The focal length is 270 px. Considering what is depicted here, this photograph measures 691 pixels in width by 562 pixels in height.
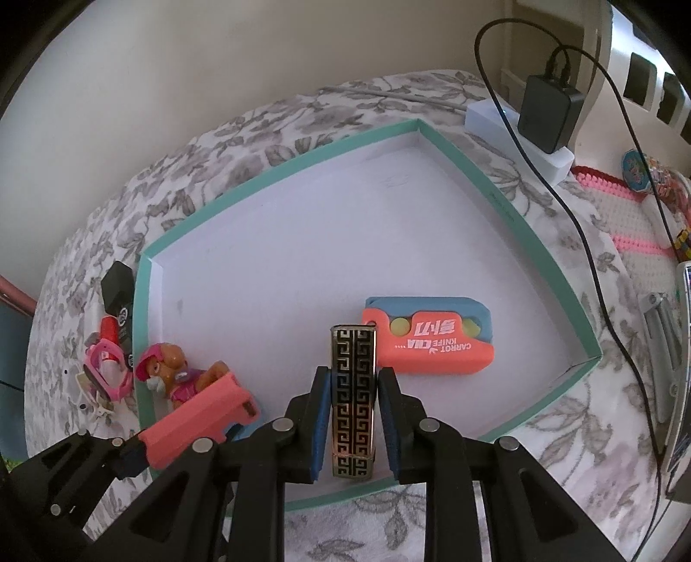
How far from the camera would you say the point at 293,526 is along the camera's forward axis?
119 mm

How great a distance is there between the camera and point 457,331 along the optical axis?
0.123m

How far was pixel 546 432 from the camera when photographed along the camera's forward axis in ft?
0.366

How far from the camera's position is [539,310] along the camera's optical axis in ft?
0.449

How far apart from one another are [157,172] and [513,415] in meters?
0.556

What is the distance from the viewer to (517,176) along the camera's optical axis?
0.181 metres

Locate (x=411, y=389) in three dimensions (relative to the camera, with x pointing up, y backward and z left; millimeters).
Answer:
(-46, -138, -33)

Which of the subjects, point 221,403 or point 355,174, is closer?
point 221,403

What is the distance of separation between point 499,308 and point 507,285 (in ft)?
0.055

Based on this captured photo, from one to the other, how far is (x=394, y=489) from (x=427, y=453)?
7.6 cm

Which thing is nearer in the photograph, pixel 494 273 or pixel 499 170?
pixel 494 273

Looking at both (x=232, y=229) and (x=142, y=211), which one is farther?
(x=142, y=211)

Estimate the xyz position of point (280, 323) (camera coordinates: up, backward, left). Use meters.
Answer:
(-0.012, -0.169, 0.046)

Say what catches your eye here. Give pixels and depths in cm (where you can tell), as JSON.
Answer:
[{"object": "black charger", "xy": [548, 112]}, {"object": "white power strip", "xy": [546, 161], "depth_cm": 15.4}, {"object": "big shallow box", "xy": [149, 328], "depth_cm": 18.0}, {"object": "flowery bed cover", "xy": [267, 138], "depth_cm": 26.8}]

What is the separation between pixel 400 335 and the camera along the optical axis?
12.9 cm

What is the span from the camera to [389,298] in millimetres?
143

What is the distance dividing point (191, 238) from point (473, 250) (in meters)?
0.235

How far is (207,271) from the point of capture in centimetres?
20.1
